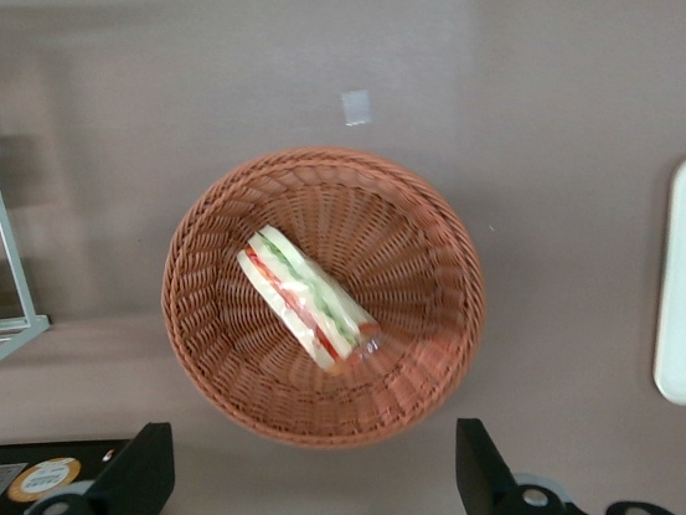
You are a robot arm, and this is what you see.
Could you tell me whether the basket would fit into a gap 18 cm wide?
No.
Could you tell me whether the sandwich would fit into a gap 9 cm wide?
Yes.
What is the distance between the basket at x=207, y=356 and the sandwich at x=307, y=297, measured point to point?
Looks like 14.5 cm.
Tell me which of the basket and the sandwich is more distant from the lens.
The basket is deeper.
